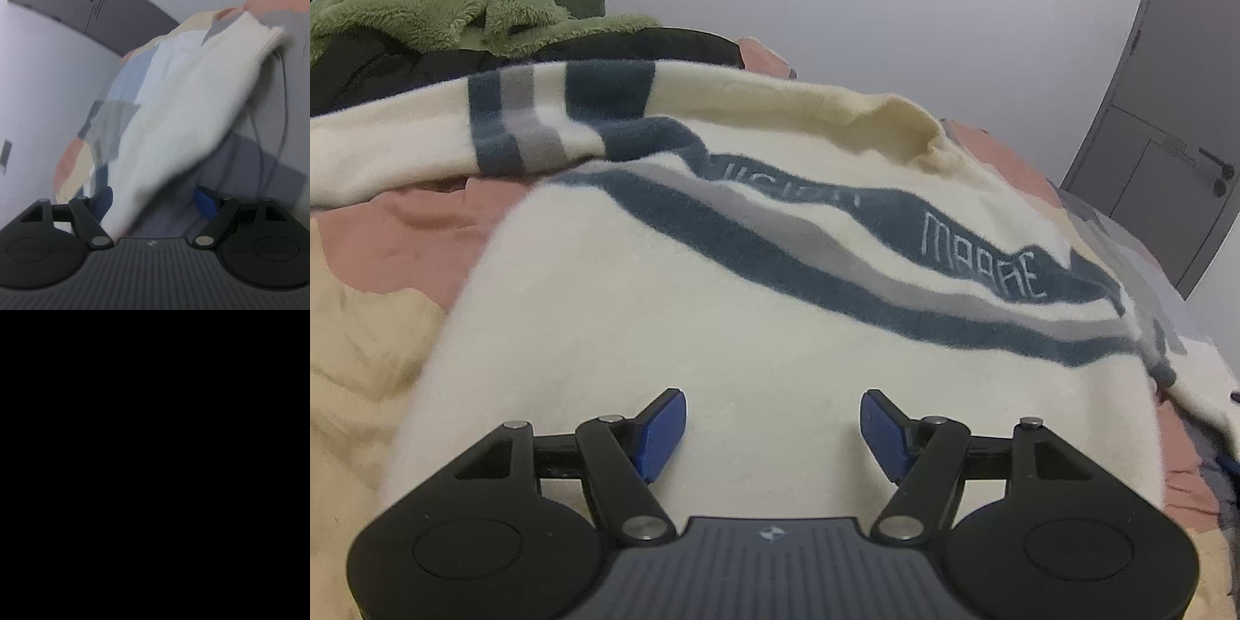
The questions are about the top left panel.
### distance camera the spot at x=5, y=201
1.37 m

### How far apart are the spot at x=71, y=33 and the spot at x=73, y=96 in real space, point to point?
0.68 m

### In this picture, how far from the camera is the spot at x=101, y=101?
0.57 m

